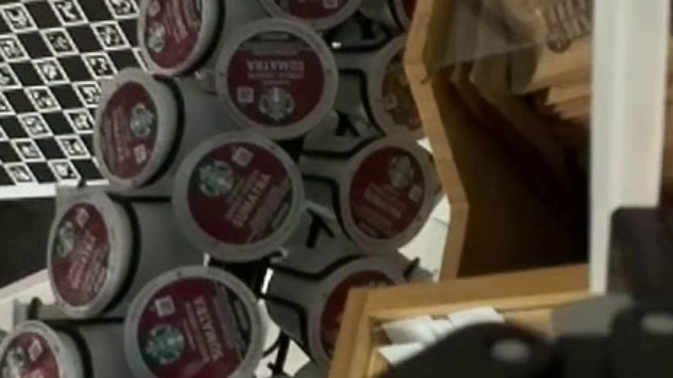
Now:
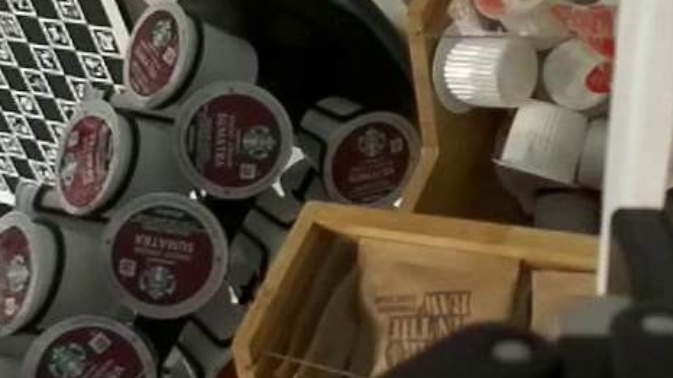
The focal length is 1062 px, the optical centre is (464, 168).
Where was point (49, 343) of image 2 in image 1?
[194, 162]
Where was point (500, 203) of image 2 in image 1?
out of view
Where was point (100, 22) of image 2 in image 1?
out of view
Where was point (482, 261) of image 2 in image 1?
out of view
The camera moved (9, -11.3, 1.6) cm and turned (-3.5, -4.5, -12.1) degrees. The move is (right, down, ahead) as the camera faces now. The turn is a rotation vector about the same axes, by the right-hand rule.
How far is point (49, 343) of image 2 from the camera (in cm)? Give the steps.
Same point in image 1: (194, 162)
Lens distortion: small
Without the rotation = (194, 162) rotated by (3.5, 4.5, 12.1) degrees = (294, 51)
Shift in y = 51 - 343 = -292 px
Pixels from centre = 51 - 168 = -117 px
Depth = (focal length · move down - pixels from centre · move ahead) / shift = (1062 · (-11.3) - (-117) · 1.6) / (-292) = (-12000.6 - (-187.2)) / (-292) = -11813.4 / (-292) = 40.5 cm
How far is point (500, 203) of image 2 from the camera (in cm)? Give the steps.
Same point in image 1: out of view, so can't triangulate
Depth ≈ 43.8 cm
